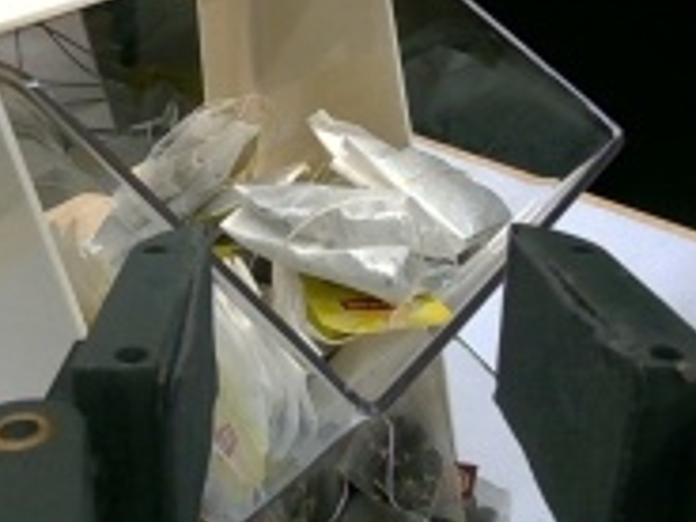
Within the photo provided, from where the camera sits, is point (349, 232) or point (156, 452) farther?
point (349, 232)

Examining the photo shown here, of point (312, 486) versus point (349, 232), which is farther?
point (312, 486)

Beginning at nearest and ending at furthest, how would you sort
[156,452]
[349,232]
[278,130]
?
1. [156,452]
2. [349,232]
3. [278,130]

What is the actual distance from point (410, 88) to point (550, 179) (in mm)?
53

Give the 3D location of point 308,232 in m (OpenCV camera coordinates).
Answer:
(-0.008, -0.006, 0.161)

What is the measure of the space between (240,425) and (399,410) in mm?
145

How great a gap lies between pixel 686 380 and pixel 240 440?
0.406 ft

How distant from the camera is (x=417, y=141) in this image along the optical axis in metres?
0.262

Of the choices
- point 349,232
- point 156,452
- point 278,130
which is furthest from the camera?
point 278,130

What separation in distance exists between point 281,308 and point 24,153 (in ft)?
0.211

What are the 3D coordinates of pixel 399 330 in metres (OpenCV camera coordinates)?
(0.010, 0.014, 0.166)

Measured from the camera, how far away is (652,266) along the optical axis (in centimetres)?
51.5

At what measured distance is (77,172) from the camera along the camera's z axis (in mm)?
172

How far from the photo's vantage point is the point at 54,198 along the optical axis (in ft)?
0.590

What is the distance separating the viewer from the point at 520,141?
9.35 inches

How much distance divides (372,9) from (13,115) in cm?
12.6

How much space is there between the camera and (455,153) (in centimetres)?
25.3

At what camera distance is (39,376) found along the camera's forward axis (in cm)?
20.0

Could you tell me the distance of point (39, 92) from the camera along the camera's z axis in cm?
14.9

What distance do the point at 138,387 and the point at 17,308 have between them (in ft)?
0.437

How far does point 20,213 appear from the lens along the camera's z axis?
0.542 feet

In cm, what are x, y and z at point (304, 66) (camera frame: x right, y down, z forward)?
(-1.5, -6.6, 27.7)
